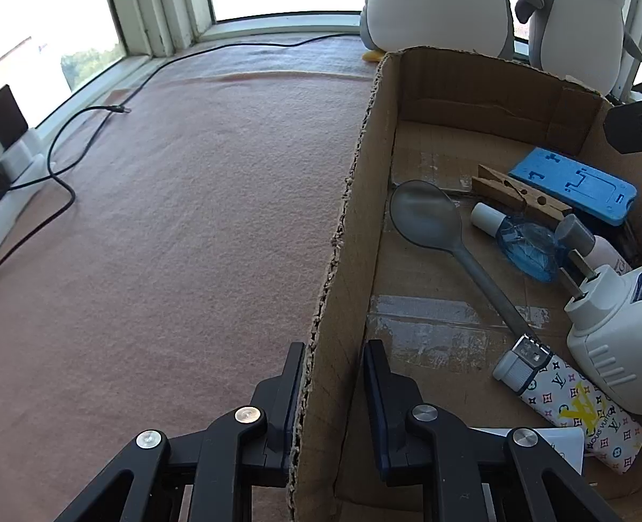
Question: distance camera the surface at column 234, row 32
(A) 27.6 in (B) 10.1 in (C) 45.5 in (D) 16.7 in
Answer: (D) 16.7 in

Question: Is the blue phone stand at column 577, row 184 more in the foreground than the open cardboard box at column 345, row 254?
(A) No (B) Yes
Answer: (A) No

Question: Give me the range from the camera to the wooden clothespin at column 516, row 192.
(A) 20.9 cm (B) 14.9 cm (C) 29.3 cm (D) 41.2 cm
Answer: (B) 14.9 cm

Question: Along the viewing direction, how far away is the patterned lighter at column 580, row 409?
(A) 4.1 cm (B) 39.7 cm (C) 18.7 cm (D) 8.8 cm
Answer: (D) 8.8 cm

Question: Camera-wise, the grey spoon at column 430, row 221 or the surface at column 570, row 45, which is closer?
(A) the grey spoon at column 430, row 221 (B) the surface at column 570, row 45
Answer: (A) the grey spoon at column 430, row 221

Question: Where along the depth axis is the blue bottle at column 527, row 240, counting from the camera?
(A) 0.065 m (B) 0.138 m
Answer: (B) 0.138 m

